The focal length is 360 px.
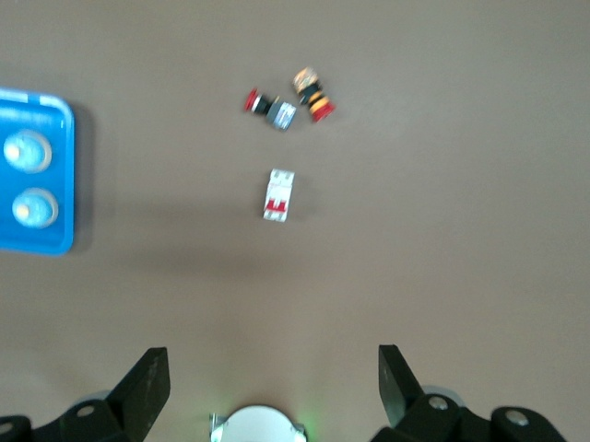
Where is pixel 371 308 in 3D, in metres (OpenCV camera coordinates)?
(0.136, 0.160, 0.657)

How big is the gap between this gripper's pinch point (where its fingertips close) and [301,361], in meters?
0.56

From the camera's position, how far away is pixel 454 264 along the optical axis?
0.64 m

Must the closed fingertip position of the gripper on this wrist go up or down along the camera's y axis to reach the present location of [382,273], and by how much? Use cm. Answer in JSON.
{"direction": "down", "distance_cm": 3.2}

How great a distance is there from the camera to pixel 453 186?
61.1 cm

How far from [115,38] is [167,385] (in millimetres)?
607

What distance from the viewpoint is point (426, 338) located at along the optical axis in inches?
26.32

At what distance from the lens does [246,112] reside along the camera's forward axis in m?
0.59

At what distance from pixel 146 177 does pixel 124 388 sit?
0.55 meters

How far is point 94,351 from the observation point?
0.68 meters

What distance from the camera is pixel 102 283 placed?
2.140ft

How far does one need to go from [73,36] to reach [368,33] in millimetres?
473

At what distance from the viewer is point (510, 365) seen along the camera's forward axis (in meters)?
0.68

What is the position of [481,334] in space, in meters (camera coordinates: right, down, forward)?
(0.347, 0.211, 0.666)

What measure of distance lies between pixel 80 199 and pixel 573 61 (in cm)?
85.4

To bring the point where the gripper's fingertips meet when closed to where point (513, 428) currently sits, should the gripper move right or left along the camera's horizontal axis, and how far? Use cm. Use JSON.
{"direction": "right", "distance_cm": 6.7}

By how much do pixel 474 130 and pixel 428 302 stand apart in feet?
1.03

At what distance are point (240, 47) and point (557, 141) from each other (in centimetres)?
54.8

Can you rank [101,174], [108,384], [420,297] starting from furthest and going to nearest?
[108,384] > [420,297] > [101,174]

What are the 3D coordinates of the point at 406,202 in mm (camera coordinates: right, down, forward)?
(188, -35, 617)

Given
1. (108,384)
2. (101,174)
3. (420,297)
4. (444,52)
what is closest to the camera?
(444,52)

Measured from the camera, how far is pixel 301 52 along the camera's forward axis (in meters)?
0.57

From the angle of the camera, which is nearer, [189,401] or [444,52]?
[444,52]

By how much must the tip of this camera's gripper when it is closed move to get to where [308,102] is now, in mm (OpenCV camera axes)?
(29, -250, 403)

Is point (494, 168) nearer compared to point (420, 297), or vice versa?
point (494, 168)

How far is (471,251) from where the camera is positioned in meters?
0.63

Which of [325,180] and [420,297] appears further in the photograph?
[420,297]
